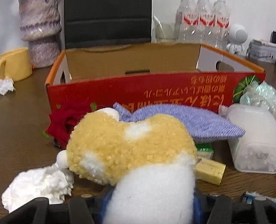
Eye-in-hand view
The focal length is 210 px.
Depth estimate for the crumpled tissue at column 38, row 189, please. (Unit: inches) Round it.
6in

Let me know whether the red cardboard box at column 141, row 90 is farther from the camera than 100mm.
yes

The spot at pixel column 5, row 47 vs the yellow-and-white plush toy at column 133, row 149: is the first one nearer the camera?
no

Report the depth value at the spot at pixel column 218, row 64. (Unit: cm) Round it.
43cm

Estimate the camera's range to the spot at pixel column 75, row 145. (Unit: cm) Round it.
15cm

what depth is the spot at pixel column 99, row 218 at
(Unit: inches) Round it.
4in

